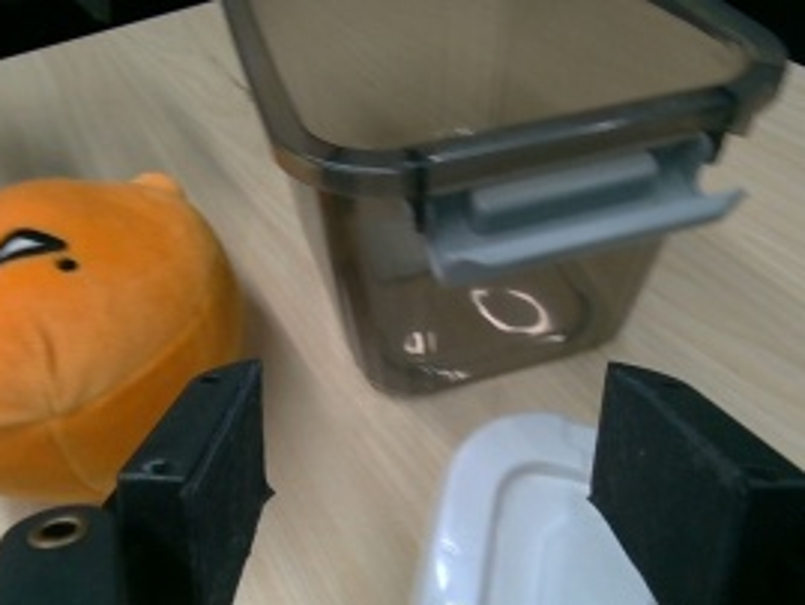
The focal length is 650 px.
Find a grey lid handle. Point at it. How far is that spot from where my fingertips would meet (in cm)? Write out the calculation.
Where the fingertips would meet: pixel (419, 397), depth ≈ 11.2 cm
Grey lid handle: pixel (594, 205), depth ≈ 19.5 cm
Forward = object depth − fingertip depth = 19.5 − 11.2 = 8.3 cm
Right of the fingertips ≈ 5.9 cm
Down from the fingertips ≈ -5.3 cm
Straight-line distance = √(forward² + right² + down²) = √(8.3² + 5.9² + (-5.3)²) = 11.5 cm
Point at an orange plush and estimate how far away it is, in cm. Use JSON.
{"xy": [70, 309], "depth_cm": 19.6}
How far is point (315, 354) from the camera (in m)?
0.304
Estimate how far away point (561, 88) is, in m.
0.319
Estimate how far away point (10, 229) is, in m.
0.210
